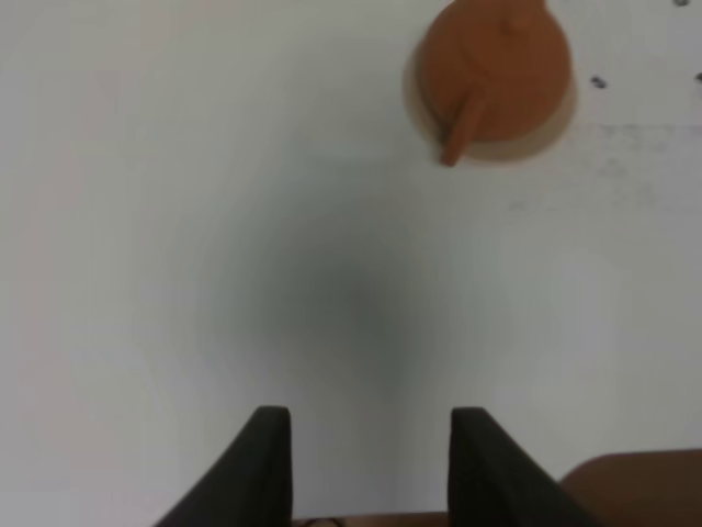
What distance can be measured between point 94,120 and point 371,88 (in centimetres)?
17.9

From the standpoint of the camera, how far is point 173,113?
17.06 inches

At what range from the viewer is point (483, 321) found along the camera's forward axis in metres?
0.39

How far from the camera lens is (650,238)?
40.7cm

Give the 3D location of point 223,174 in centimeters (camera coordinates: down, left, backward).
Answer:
(-5.4, 8.0, -42.0)

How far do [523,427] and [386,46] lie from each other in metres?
0.26

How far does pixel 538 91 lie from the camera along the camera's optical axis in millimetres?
374

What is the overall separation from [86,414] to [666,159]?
378 millimetres

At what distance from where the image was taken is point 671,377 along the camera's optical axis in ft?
1.25

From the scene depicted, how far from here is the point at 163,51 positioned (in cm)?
44.7

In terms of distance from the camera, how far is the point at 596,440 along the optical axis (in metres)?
0.37

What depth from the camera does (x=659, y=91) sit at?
1.434ft

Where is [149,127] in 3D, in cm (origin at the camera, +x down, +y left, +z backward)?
(-8.4, 12.8, -43.0)

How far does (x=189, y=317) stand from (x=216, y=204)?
0.07 meters

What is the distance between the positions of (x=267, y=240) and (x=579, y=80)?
22.9 centimetres

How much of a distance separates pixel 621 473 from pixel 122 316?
11.51 inches

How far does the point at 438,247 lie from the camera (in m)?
0.41

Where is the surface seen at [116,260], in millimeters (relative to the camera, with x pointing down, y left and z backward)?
(1, 140, -403)
